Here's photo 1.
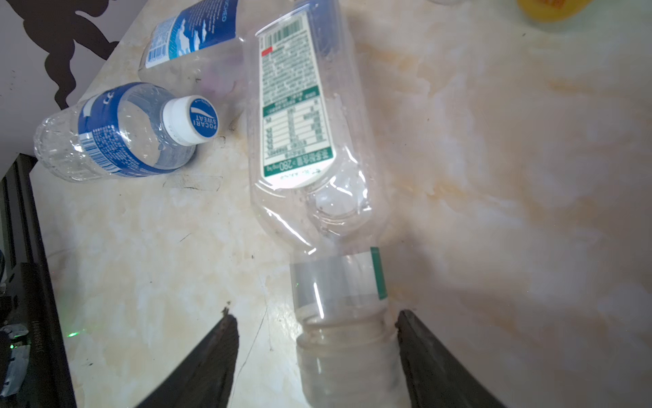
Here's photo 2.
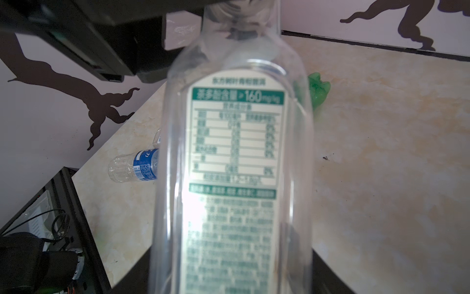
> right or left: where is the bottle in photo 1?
left
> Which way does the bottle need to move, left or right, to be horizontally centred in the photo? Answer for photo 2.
right
